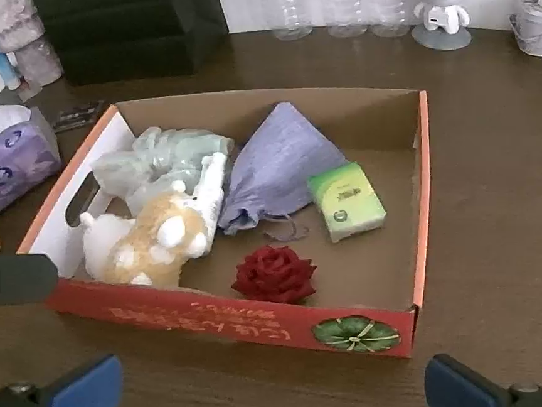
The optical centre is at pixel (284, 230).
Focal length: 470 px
How is the green tissue pack positioned relative to the camera? Give its x, y, z in mm, where the axes are x forward, y left, z up. -> [394, -61, 39]
With axes x forward, y left, z up, give the vector in mm that goes from the camera to the plush alpaca. -> [351, 97, 3]
